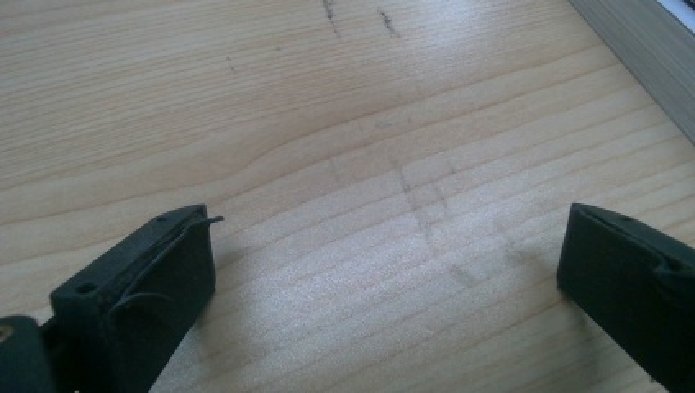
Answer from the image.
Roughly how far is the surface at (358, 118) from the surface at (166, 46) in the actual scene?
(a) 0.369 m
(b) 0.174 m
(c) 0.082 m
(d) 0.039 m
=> c
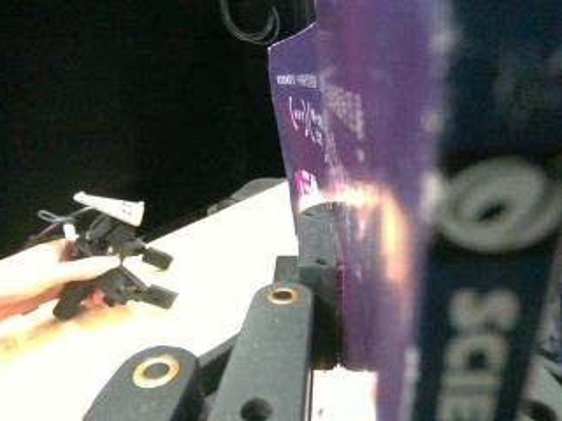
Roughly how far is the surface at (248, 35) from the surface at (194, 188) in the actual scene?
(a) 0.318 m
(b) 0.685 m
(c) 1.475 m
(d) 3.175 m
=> b
